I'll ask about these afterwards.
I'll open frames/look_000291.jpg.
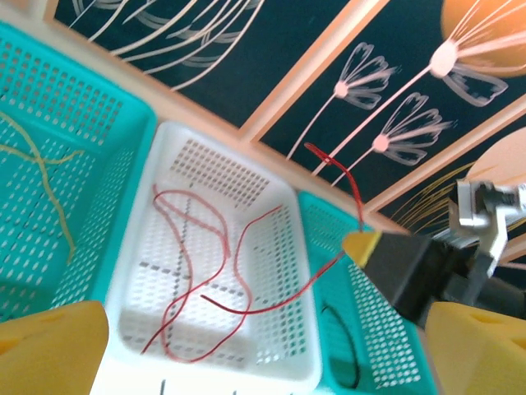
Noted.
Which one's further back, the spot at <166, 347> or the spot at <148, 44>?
The spot at <148, 44> is deeper.
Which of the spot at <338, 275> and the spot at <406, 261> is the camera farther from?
The spot at <338, 275> is the farther one.
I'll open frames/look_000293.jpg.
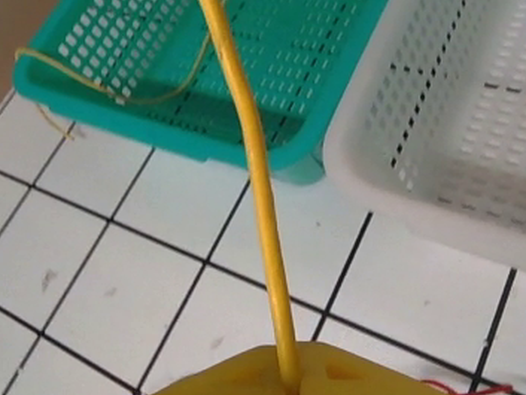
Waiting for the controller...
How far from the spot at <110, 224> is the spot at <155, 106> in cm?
It's about 11.1 centimetres.
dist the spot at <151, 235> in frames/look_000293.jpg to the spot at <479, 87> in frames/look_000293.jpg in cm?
It's about 27.2 centimetres.
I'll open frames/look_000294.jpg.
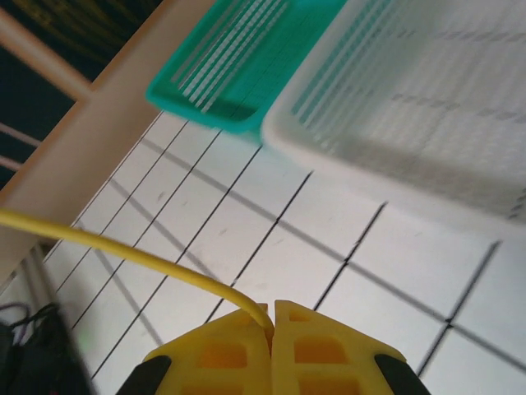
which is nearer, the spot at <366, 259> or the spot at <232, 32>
The spot at <366, 259> is closer.
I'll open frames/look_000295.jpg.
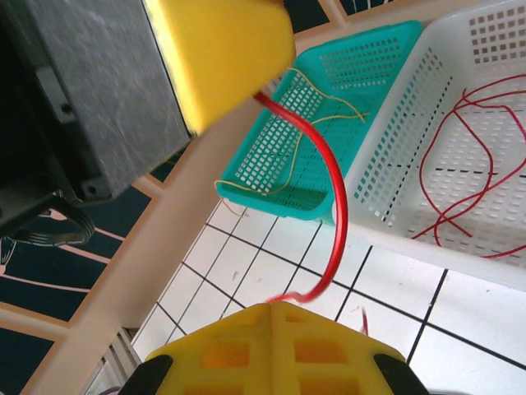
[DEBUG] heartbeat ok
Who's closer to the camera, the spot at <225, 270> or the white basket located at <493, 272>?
Closer: the white basket located at <493, 272>
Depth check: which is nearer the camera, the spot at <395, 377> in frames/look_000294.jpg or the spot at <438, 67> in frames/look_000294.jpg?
The spot at <395, 377> in frames/look_000294.jpg is closer to the camera.
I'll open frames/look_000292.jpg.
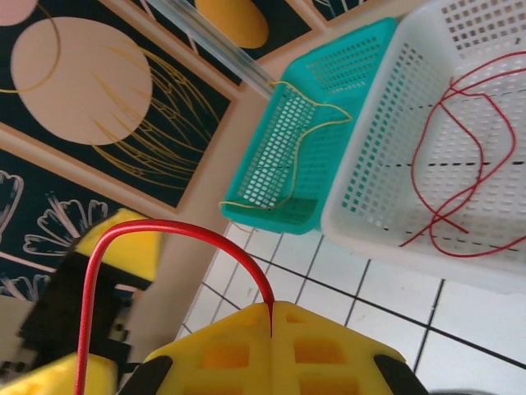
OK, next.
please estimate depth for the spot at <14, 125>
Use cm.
The depth is 60.0 centimetres.
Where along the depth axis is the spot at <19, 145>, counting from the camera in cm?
Looks like 60.7 centimetres.
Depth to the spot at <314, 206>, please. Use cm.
57.0 centimetres or so.
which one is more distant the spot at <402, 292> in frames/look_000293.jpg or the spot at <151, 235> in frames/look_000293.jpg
Looks like the spot at <151, 235> in frames/look_000293.jpg.
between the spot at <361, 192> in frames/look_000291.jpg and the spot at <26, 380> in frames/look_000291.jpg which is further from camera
The spot at <361, 192> in frames/look_000291.jpg.
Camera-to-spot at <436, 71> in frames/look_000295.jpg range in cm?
Depth: 45.5 centimetres.
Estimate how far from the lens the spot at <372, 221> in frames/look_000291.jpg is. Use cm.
About 79.2 centimetres from the camera.
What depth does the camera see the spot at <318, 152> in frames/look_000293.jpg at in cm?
Around 33.8 centimetres.
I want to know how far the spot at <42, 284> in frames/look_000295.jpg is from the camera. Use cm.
The spot at <42, 284> in frames/look_000295.jpg sits about 62.9 centimetres away.
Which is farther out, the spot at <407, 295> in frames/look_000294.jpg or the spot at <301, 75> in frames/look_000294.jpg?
The spot at <301, 75> in frames/look_000294.jpg sits farther back.
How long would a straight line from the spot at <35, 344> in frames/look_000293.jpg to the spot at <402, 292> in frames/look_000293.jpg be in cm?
27.9 centimetres
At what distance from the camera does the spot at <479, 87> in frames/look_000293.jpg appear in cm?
Somewhere near 42.1 centimetres.
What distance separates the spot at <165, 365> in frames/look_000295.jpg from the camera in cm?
About 6.1 centimetres from the camera.
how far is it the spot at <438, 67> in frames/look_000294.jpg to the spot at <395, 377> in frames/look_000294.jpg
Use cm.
40.5 centimetres or so.
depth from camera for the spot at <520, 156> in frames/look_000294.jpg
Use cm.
Estimated at 28.2 centimetres.
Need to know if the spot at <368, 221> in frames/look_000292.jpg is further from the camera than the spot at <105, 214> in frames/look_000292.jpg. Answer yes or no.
no
